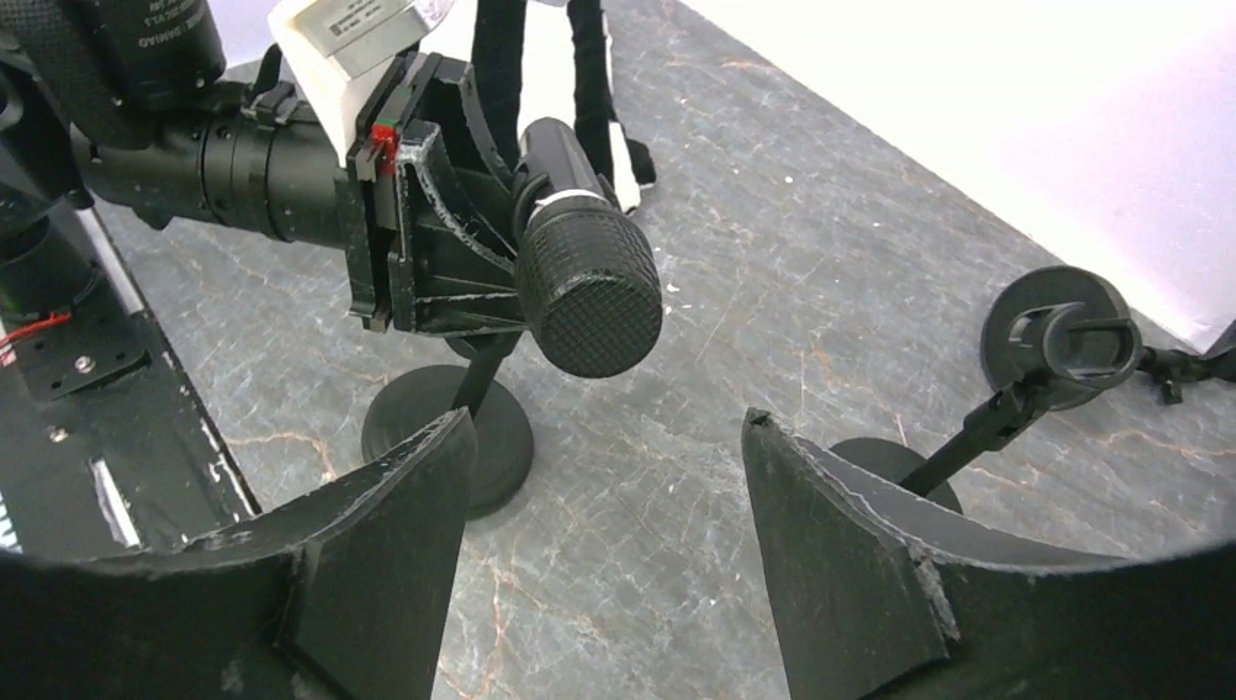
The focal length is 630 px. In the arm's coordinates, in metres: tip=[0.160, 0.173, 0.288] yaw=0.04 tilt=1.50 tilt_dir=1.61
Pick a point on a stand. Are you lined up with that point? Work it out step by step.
Stand: at (439, 387)
Where the gripper would land if it went straight down: (568, 647)
Error right in the picture: about -0.099 m
Error up in the picture: about 0.164 m
Picture right, in the arm's axes = (cos(yaw), sin(yaw)) = (cos(0.04), sin(0.04)) = (0.999, 0.040)
Picture up, in the arm's axes = (-sin(yaw), cos(yaw)) = (-0.040, 0.999)
Move = error right * picture right + error up * picture up = -0.099 * (0.999, 0.040) + 0.164 * (-0.040, 0.999) = (-0.105, 0.160) m
New position = tip + move = (0.160, 0.173) + (-0.105, 0.160) = (0.055, 0.333) m
Distance to move = sqrt((-0.105)^2 + 0.160^2) = 0.191 m
Lined up (within 0.02 m)? 0.191 >= 0.02, so no
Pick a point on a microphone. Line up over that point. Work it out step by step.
Microphone: at (585, 269)
Where the gripper would land if it went straight down: (568, 647)
Error right in the picture: about -0.006 m (measured parallel to the ground, though from here the point appears right of the landing spot)
Error up in the picture: about 0.047 m
Picture right, in the arm's axes = (cos(yaw), sin(yaw)) = (cos(0.04), sin(0.04)) = (0.999, 0.040)
Picture up, in the arm's axes = (-sin(yaw), cos(yaw)) = (-0.040, 0.999)
Move = error right * picture right + error up * picture up = -0.006 * (0.999, 0.040) + 0.047 * (-0.040, 0.999) = (-0.008, 0.047) m
New position = tip + move = (0.160, 0.173) + (-0.008, 0.047) = (0.152, 0.220) m
Distance to move = sqrt((-0.008)^2 + 0.047^2) = 0.048 m
Lined up already (within 0.02 m)? 0.048 >= 0.02, so no
